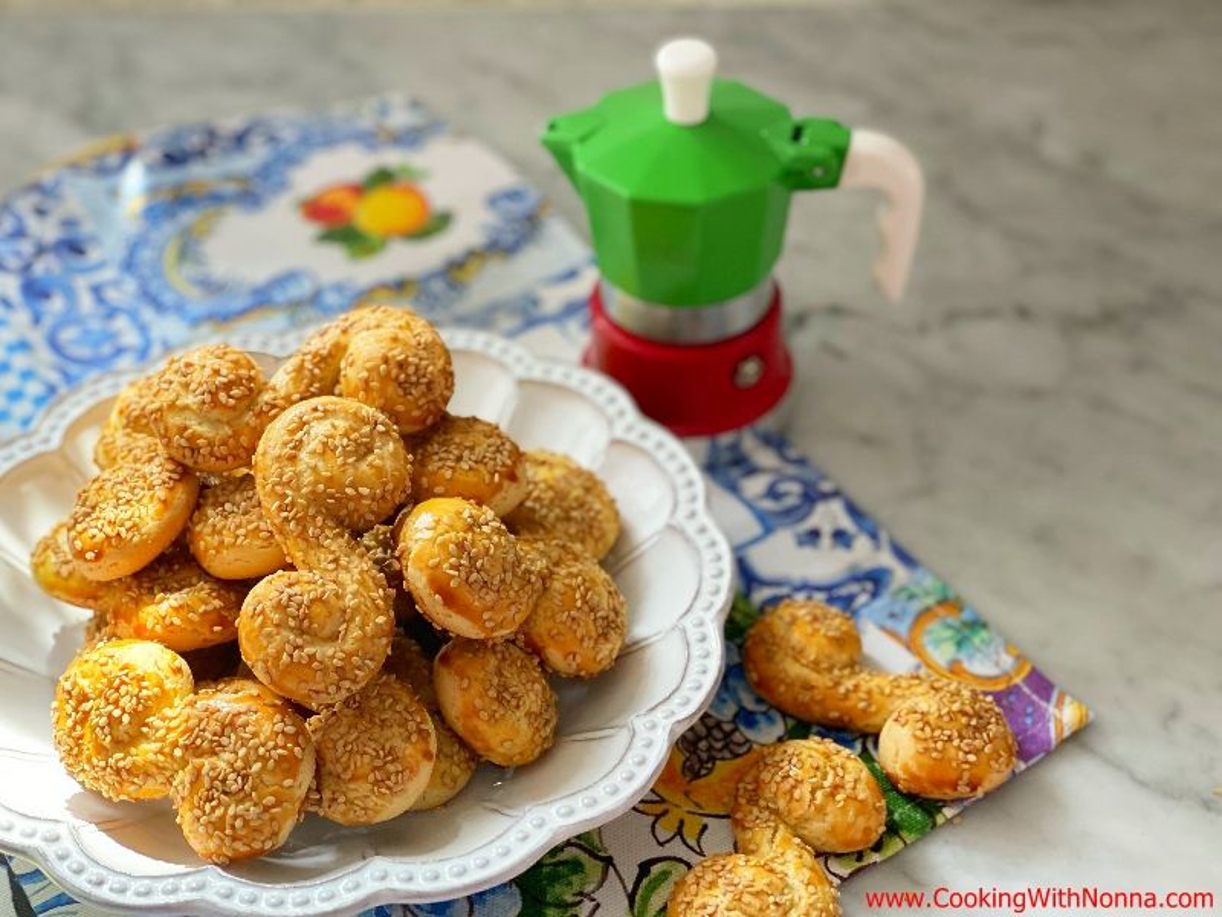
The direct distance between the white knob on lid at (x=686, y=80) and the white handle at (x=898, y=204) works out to 111 mm.
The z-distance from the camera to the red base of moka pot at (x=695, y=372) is 853 mm.
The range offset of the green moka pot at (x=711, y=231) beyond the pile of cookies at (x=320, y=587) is 141 mm.
